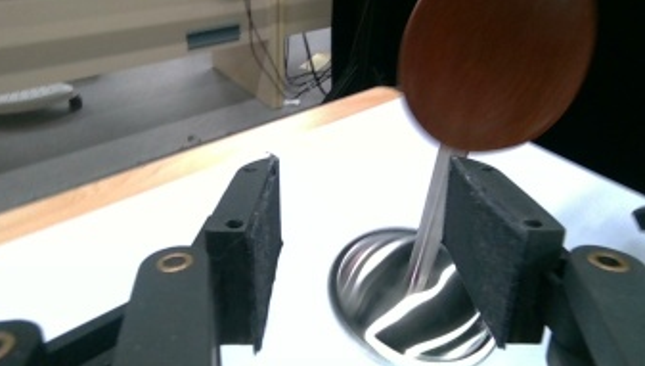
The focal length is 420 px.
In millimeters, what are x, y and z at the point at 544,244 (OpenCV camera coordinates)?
(38, 10, 71)

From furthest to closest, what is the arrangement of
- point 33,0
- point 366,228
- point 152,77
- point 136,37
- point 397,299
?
point 152,77, point 136,37, point 33,0, point 366,228, point 397,299

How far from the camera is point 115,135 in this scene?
1.579 metres

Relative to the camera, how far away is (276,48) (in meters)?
1.660

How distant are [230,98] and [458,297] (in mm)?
1666

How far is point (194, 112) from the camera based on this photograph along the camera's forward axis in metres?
1.744

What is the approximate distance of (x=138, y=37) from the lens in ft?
4.312

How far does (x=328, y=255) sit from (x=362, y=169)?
14.3cm

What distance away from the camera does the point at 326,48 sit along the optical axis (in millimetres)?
2162

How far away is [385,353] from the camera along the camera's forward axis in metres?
0.307

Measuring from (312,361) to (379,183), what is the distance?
22.6cm

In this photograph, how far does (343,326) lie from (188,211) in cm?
19.6

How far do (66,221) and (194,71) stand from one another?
71.19 inches

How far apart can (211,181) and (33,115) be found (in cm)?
160.2

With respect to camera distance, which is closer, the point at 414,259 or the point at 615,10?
the point at 414,259

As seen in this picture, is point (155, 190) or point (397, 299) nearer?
point (397, 299)

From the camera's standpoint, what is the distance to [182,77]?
6.561ft

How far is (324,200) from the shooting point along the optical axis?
0.445 meters

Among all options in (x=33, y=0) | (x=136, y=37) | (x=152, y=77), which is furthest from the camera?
(x=152, y=77)

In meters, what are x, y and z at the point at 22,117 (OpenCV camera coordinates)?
(-1.203, -0.260, 1.634)

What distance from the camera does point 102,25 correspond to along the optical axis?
1229mm

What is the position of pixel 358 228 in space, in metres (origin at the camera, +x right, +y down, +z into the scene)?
(0.036, 0.045, 0.413)
